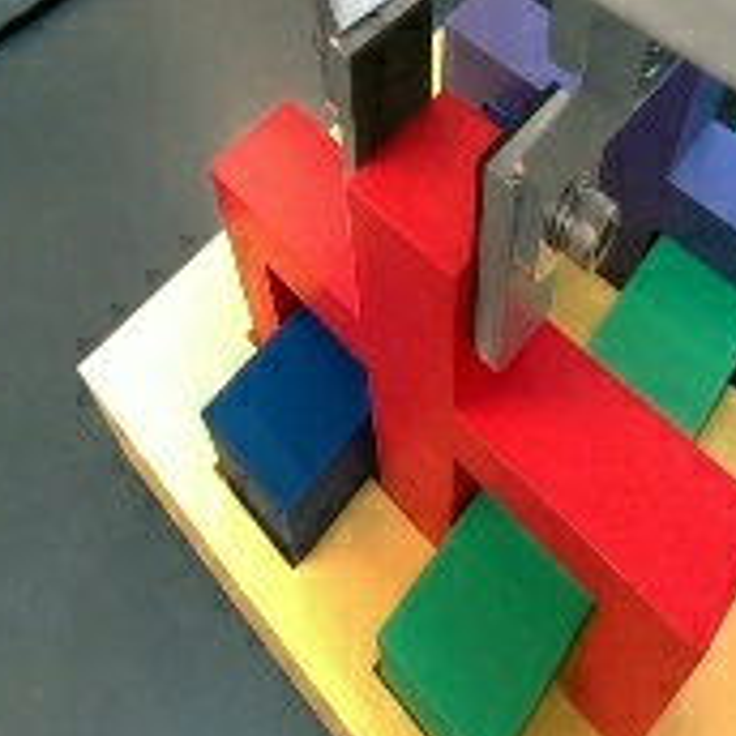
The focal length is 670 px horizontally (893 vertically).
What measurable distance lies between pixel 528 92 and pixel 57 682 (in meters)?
0.232

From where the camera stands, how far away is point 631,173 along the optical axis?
21.6 cm

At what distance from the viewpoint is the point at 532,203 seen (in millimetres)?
112

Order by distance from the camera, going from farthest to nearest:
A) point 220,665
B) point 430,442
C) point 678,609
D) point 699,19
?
point 220,665
point 430,442
point 678,609
point 699,19

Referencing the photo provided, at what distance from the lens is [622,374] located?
19.3 cm

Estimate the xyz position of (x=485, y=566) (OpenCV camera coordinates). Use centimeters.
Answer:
(3.1, 3.9, 17.0)

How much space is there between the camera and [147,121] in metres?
0.373

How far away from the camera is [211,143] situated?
36.4 cm

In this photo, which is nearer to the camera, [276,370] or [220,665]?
[276,370]

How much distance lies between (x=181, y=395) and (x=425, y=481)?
0.308 ft

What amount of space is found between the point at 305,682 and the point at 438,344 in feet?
0.338

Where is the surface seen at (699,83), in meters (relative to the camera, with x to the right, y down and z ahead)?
(0.094, -0.060, 0.185)

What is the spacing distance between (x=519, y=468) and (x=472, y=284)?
0.034 meters

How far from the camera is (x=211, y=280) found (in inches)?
9.98

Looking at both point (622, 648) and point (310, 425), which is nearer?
point (622, 648)

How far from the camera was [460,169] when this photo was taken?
0.465ft

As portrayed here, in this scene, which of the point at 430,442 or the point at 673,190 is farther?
the point at 673,190

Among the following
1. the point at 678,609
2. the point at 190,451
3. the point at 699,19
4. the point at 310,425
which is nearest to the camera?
the point at 699,19

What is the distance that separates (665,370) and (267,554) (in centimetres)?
12.7

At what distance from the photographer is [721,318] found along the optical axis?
0.200 m

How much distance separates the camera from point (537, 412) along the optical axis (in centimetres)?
15.2

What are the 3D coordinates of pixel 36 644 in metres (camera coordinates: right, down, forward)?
(-0.124, 0.078, 0.253)

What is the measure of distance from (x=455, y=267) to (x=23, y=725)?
0.210 m
